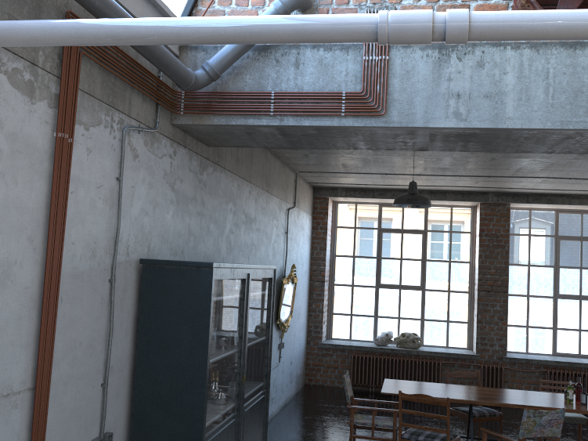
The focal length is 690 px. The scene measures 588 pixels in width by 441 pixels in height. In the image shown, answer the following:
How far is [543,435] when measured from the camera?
23.5 feet

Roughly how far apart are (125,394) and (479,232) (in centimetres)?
964

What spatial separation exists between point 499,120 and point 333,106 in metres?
1.27

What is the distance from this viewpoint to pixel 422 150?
21.0ft

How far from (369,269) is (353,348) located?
5.80 ft

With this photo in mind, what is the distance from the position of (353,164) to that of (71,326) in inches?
276

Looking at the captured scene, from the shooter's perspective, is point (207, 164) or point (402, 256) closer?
point (207, 164)

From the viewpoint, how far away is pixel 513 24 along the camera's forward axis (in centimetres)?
218

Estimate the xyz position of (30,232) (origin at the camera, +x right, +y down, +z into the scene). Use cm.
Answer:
(-142, 6, 370)

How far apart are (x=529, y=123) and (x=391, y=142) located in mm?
1238

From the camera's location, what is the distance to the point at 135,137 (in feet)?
16.5

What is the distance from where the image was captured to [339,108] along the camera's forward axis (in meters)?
5.48

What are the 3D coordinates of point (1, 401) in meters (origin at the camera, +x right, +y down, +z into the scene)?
(-1.49, 0.92, 3.52)

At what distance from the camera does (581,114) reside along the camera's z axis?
5190mm

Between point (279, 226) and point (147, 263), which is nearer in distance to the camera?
point (147, 263)

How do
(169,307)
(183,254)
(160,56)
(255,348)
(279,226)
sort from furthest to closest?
1. (279,226)
2. (255,348)
3. (183,254)
4. (169,307)
5. (160,56)

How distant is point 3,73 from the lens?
3.39 meters

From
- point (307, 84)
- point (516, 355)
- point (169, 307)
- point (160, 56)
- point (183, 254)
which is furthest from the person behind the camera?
point (516, 355)

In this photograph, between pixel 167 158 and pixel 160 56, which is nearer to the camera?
pixel 160 56

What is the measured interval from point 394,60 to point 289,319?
6568 mm

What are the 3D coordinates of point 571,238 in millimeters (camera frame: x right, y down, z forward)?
(5453, 350, 13802)

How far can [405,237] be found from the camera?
47.1 ft

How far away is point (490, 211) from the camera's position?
526 inches
